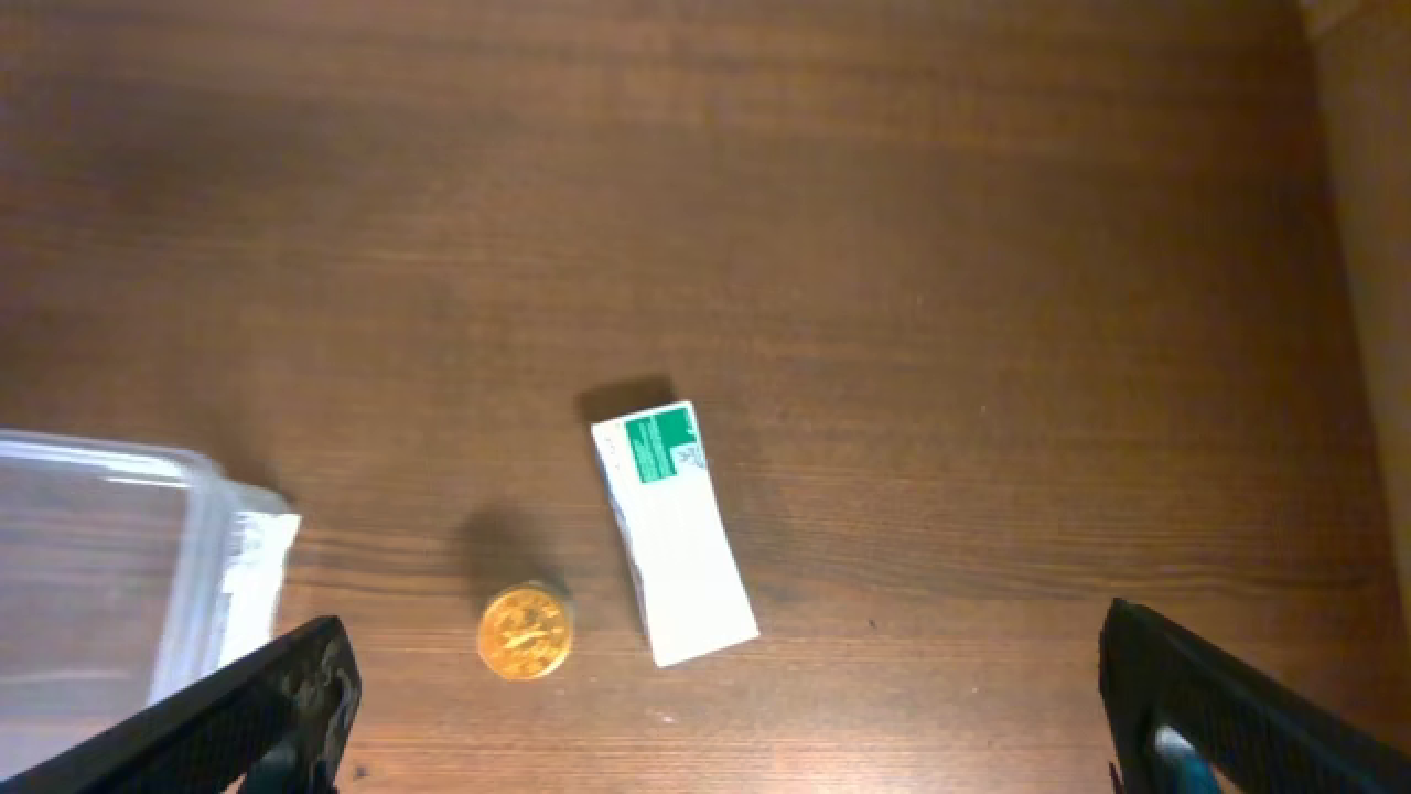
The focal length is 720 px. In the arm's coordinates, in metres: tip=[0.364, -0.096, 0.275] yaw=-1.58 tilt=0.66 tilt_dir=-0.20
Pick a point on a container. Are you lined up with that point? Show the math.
Container: pixel (144, 543)
Spot straight below the gripper: (620, 581)
Gap right in the image ≈ -0.229 m
Gap up in the image ≈ 0.017 m
Image right, in the arm's axes = (cos(yaw), sin(yaw)) = (cos(-1.58), sin(-1.58)) = (-0.009, -1.000)
Image up, in the arm's axes = (-sin(yaw), cos(yaw)) = (1.000, -0.009)
Move = gap right * image right + gap up * image up = -0.229 * (-0.009, -1.000) + 0.017 * (1.000, -0.009) = (0.019, 0.229) m
Target = tip + move = (0.364, -0.096) + (0.019, 0.229) = (0.383, 0.133) m
Distance to move = sqrt(0.019^2 + 0.229^2) = 0.230 m
Lined up (within 0.02 m)? 0.230 >= 0.02, so no
